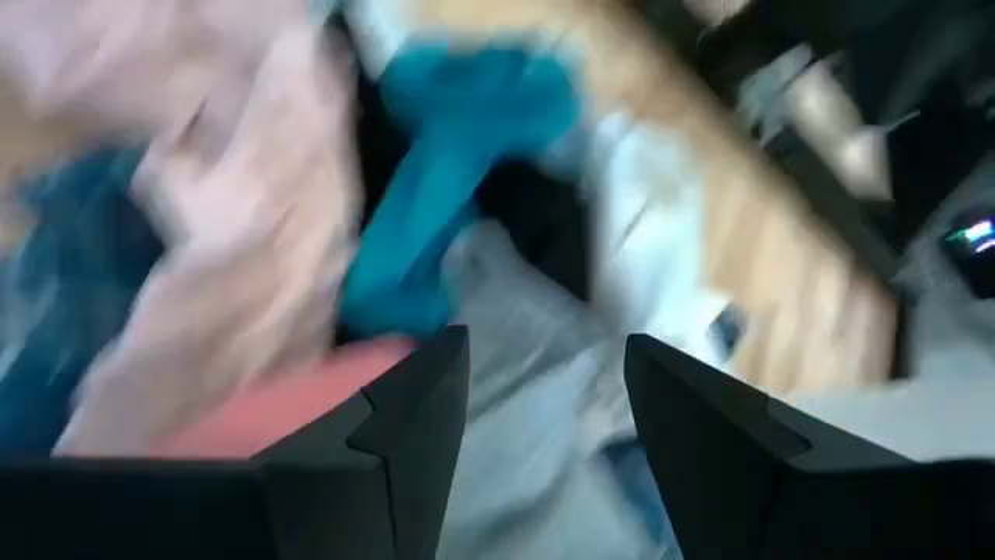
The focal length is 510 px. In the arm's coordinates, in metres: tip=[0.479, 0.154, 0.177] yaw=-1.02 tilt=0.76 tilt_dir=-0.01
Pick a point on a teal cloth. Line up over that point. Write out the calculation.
Teal cloth: pixel (485, 103)
Going straight down, the gripper lands at: (352, 396)
Gap right in the picture ≈ 0.013 m
Gap up in the picture ≈ 0.103 m
Picture right, in the arm's axes = (cos(yaw), sin(yaw)) = (cos(-1.02), sin(-1.02)) = (0.523, -0.852)
Picture up, in the arm's axes = (-sin(yaw), cos(yaw)) = (0.852, 0.523)
Move = gap right × picture right + gap up × picture up = 0.013 × (0.523, -0.852) + 0.103 × (0.852, 0.523) = (0.095, 0.043) m
New position = tip + move = (0.479, 0.154) + (0.095, 0.043) = (0.574, 0.197) m
Length of the move = √(0.095² + 0.043²) = 0.104 m
Lined up before moving (within 0.02 m)? 0.104 ≥ 0.02, so no
